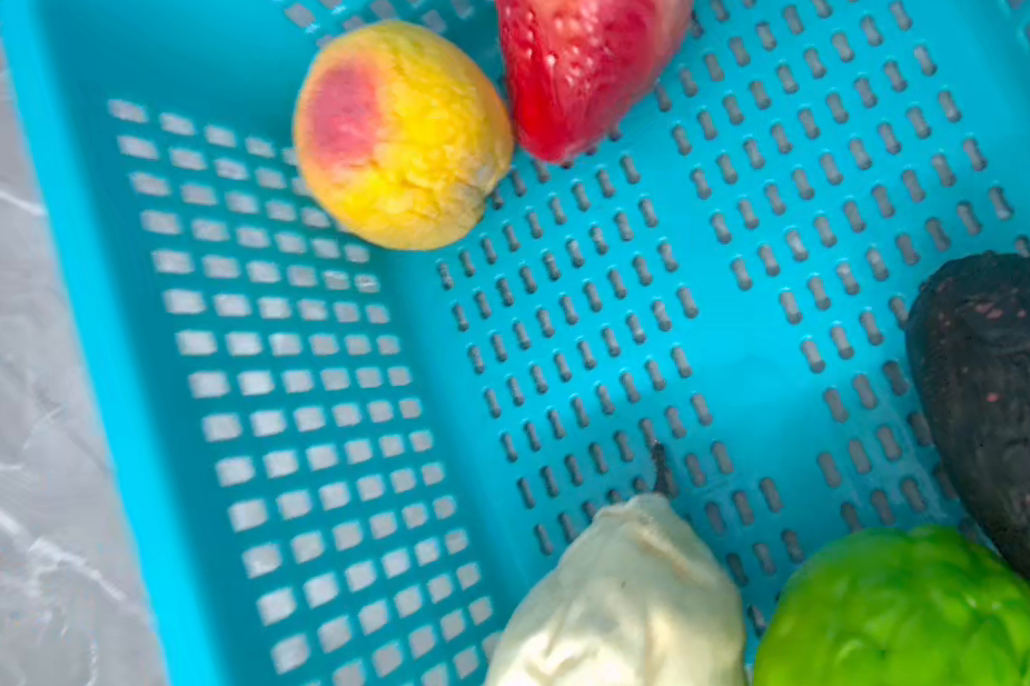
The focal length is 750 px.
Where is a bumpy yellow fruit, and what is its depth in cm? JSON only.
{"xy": [404, 126], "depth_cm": 20.9}
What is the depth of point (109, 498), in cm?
30.5
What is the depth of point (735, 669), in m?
0.18
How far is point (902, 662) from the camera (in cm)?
15.4
